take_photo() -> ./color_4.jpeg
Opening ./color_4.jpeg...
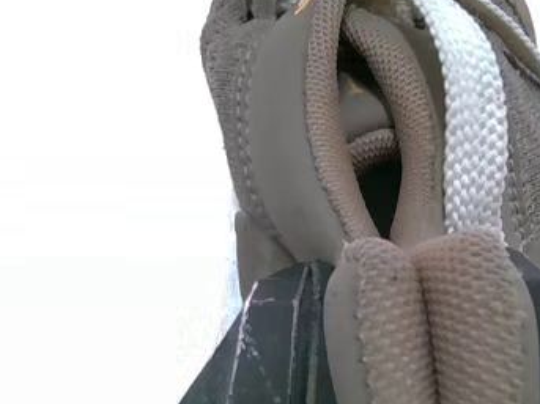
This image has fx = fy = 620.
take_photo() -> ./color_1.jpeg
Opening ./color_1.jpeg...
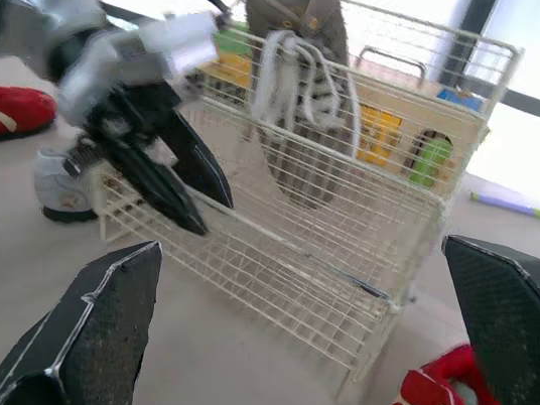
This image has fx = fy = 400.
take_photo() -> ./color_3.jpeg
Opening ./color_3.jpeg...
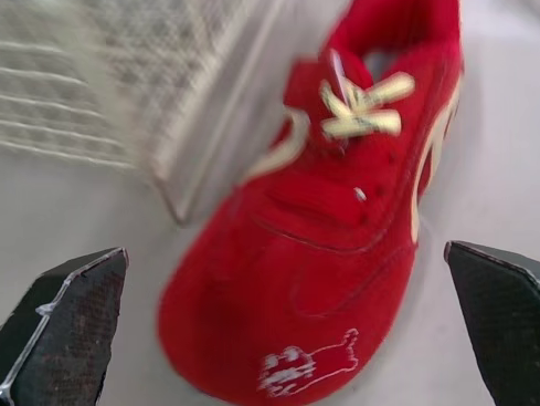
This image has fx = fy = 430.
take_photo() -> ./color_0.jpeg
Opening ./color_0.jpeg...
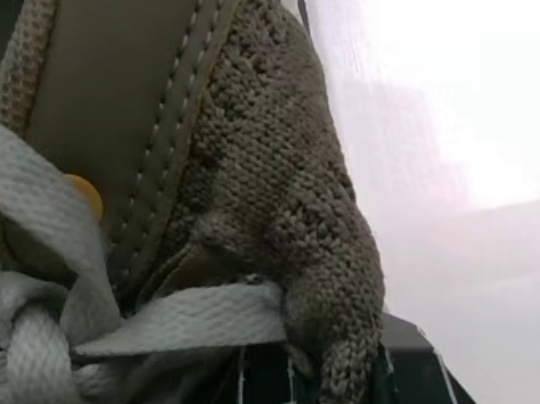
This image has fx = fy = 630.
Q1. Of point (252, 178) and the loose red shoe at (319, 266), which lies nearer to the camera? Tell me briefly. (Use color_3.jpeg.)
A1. the loose red shoe at (319, 266)

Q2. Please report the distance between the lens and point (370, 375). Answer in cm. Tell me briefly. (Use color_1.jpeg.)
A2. The camera is 29.8 centimeters from point (370, 375).

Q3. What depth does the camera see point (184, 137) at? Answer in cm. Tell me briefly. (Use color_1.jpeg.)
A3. The depth is 25.5 centimeters.

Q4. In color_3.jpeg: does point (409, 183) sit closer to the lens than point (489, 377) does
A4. No.

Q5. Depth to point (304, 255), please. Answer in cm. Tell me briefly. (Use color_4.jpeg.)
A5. 8.4 centimeters from the camera.

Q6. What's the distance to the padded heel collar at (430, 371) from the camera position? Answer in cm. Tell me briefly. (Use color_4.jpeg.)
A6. The padded heel collar at (430, 371) sits about 6.2 centimeters away.

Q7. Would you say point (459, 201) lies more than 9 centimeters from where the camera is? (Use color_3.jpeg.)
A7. Yes.

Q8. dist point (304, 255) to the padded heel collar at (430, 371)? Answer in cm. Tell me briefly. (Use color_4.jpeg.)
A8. I get 2.7 centimeters.

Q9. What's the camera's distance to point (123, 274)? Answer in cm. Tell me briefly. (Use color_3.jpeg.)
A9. The camera is 9.8 centimeters from point (123, 274).

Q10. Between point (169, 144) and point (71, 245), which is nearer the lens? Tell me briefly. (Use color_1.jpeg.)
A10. The nearer one is point (169, 144).

